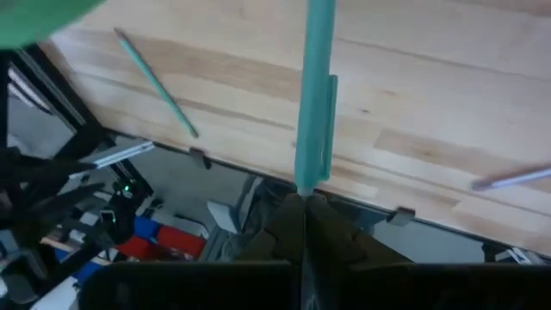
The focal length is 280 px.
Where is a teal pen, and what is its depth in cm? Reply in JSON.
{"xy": [140, 63], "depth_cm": 34.2}
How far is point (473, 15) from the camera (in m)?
0.194
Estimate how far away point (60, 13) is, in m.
0.071
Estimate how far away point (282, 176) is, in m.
0.473
